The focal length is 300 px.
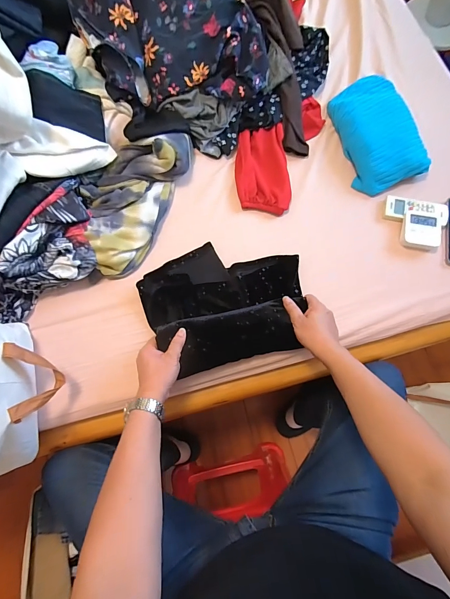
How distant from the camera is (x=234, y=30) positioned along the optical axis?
64.7 cm

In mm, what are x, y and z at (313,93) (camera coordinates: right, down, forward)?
(219, -508, 769)

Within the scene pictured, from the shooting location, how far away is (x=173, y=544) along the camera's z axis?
49.8 cm

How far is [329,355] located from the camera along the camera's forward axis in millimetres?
506

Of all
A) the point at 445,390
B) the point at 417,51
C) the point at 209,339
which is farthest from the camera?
the point at 445,390

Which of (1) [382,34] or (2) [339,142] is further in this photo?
(1) [382,34]

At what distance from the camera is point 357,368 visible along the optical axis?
1.537ft

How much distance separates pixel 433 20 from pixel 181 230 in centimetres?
138.6

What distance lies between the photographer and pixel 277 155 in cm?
72.9

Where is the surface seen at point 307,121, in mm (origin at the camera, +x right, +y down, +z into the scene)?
(198, -426, 745)

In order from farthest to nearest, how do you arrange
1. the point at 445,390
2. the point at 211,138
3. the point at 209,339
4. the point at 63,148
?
the point at 445,390, the point at 211,138, the point at 63,148, the point at 209,339

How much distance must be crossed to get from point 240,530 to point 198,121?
81.1 cm

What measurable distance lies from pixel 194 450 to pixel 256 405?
10.33 inches

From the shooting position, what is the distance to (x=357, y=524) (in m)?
0.49

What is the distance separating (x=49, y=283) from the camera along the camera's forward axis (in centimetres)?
61.8

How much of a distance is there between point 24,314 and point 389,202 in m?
0.83

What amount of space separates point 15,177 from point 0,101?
0.385 ft

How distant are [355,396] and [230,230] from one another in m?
0.43

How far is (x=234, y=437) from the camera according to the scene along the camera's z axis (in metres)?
1.04

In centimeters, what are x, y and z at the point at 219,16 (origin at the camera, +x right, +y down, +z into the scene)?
(-1.1, -57.5, 63.9)

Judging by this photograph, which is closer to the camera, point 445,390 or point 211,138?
point 211,138

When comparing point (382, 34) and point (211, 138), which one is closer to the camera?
point (211, 138)

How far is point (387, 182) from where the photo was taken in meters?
0.69
